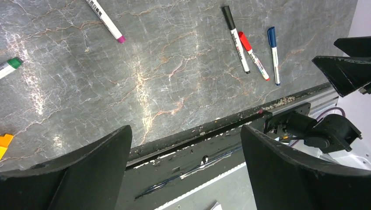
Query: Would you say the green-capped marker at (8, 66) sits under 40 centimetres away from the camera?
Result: Yes
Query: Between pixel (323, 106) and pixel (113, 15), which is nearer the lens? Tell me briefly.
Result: Should be pixel (113, 15).
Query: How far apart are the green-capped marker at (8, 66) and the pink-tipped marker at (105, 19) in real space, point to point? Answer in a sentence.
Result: It comes to 11.2 centimetres.
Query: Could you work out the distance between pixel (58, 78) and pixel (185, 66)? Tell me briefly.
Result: Around 17.9 centimetres, point to point.
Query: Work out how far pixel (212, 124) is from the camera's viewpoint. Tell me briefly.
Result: About 40.2 centimetres from the camera.
